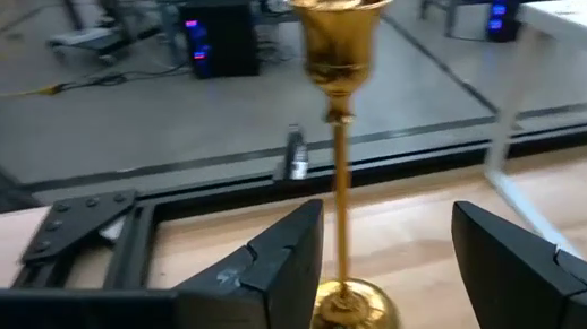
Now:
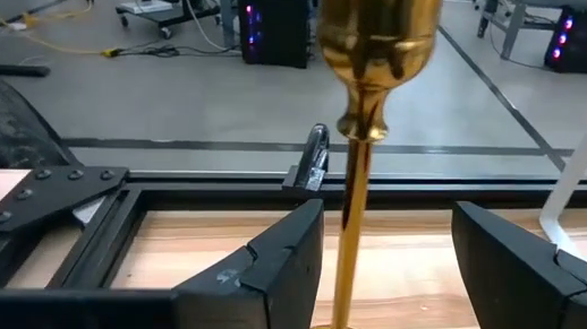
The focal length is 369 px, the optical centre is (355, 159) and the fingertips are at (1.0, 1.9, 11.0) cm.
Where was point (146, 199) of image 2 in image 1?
[160, 211]
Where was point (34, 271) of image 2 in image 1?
[81, 284]
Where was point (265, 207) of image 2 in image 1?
[263, 200]
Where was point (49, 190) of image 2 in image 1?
[74, 218]
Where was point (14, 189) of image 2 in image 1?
[43, 223]
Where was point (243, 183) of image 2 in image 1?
[240, 185]
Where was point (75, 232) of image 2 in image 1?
[103, 249]
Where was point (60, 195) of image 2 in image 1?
[85, 220]
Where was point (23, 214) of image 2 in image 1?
[59, 240]
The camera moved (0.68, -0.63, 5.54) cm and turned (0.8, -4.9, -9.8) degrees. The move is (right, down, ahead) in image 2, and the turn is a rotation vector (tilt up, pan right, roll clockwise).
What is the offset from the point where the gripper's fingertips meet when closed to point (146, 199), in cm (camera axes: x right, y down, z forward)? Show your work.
Same point in image 1: (160, 211)
Lens distortion: small
Without the rotation = (160, 211) rotated by (-0.8, 4.9, 9.8) degrees = (192, 184)
Disparity in x = 192 - 146 = 46 px
Pixels from centre = 192 - 355 = -163 px
Depth = (focal length × move right - pixels from centre × move ahead) / disparity = (369 × 0.68 - (-163) × 5.54) / 46 = (250.92 - (-903.02)) / 46 = 1153.94 / 46 = 25.1 cm
Right of the camera ≈ -14.4 cm
Down from the camera ≈ 2.8 cm
Offset = (right, down, depth) - fingertips = (-14.4, 2.8, 25.1) - (1.0, 1.9, 11.0) = (-15.4, 0.9, 14.1) cm
Is that point where the fingertips would close? no
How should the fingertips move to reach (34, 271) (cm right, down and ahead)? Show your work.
Same point in image 1: (81, 284)
Lens distortion: small
Without the rotation = (81, 284) rotated by (-0.8, 4.9, 9.8) degrees = (110, 239)
Disparity in x = 110 - 34 = 76 px
Pixels from centre = 110 - 355 = -245 px
Depth = (focal length × move right - pixels from centre × move ahead) / disparity = (369 × 0.68 - (-245) × 5.54) / 76 = (250.92 - (-1357.3)) / 76 = 1608.22 / 76 = 21.2 cm
Right of the camera ≈ -18.7 cm
Down from the camera ≈ 6.6 cm
Offset = (right, down, depth) - fingertips = (-18.7, 6.6, 21.2) - (1.0, 1.9, 11.0) = (-19.7, 4.7, 10.2) cm
Is that point where the fingertips would close? no
